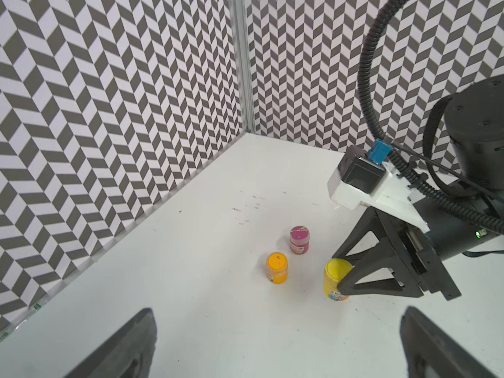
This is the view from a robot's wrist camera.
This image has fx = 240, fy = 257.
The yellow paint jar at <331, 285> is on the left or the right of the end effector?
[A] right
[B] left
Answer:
A
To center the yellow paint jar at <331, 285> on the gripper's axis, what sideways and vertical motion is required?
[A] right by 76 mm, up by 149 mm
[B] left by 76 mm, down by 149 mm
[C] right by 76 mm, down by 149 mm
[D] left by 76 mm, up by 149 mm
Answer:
C
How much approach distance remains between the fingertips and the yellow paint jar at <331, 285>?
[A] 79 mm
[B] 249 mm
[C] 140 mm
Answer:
C
